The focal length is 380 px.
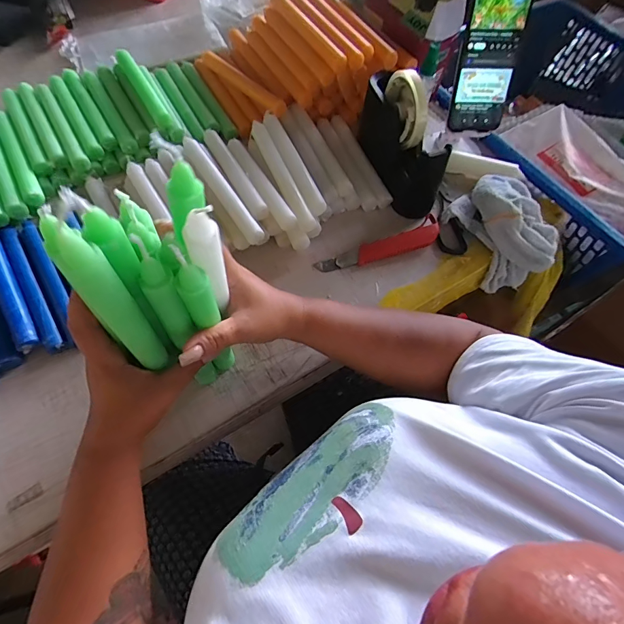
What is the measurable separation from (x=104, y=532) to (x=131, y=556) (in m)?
0.031

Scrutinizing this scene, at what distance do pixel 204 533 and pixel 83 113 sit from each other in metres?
0.621

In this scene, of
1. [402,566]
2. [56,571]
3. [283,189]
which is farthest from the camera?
[283,189]

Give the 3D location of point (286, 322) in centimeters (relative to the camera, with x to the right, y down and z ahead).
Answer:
(-2.3, 0.9, 34.6)

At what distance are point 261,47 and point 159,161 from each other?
11.55 inches

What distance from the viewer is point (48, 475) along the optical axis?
1.227 feet

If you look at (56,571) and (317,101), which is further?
(317,101)

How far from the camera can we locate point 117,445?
30.5 centimetres

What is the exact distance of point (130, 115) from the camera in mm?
573

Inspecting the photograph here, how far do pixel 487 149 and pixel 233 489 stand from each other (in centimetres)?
64.7

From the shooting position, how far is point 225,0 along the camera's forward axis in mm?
721

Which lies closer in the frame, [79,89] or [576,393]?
[576,393]

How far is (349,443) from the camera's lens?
0.943 ft

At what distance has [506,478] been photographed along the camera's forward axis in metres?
0.208

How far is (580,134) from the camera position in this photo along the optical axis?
0.667 meters

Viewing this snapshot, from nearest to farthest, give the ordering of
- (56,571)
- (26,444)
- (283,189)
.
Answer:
1. (56,571)
2. (26,444)
3. (283,189)

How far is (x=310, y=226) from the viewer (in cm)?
47.4

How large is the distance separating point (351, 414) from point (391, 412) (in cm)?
4.1

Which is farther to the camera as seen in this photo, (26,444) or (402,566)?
(26,444)

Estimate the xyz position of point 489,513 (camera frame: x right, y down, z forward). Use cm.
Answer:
(9.3, 10.5, 20.1)

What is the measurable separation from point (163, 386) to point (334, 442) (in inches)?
5.87

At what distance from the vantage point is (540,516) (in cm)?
18.9

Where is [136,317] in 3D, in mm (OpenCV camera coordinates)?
(-124, 4, 271)
